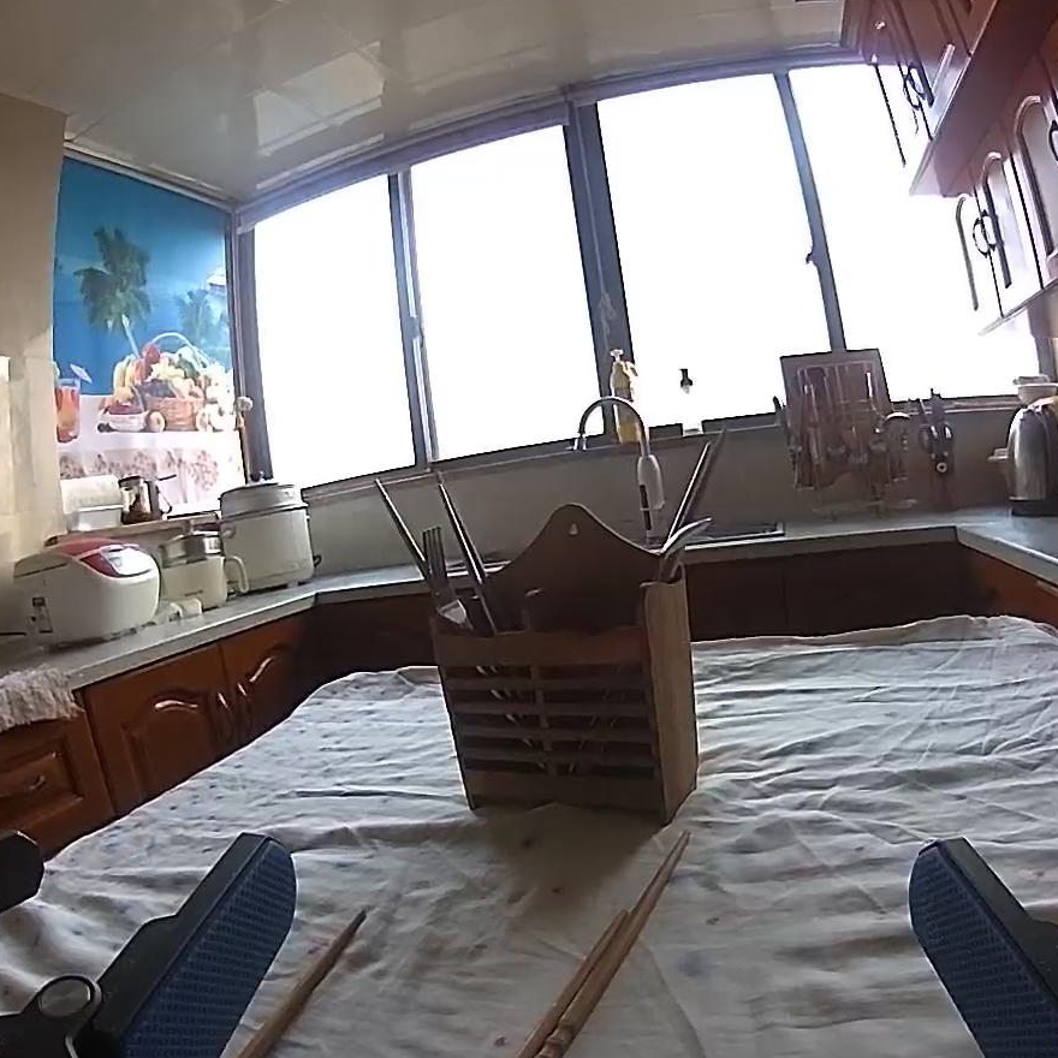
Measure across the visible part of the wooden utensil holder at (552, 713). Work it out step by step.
Real span ≈ 15.6 cm
Edge pixels: (454, 742), (693, 693)
Span in the image = sqrt((693 - 454)^2 + (742 - 693)^2) = 244 px
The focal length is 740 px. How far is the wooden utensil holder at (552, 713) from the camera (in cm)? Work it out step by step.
Distance from the camera = focal length * real span / span in the image = 740 * 15.6 / 244 = 47.3 cm
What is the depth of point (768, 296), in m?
1.995
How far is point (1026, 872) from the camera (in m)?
0.289
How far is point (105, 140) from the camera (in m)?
1.507
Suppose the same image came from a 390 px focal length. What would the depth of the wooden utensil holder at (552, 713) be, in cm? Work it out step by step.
Distance from the camera = focal length * real span / span in the image = 390 * 15.6 / 244 = 24.9 cm
